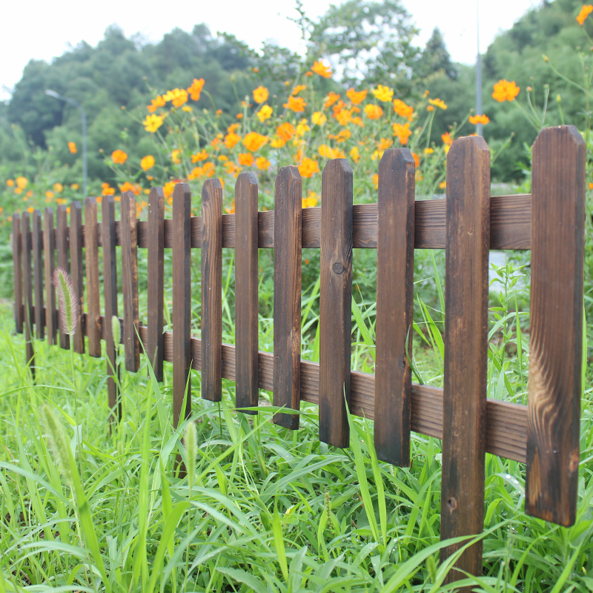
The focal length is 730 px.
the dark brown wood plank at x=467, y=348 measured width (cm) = 5.9
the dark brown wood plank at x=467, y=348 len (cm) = 65.5
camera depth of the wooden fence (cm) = 114.3
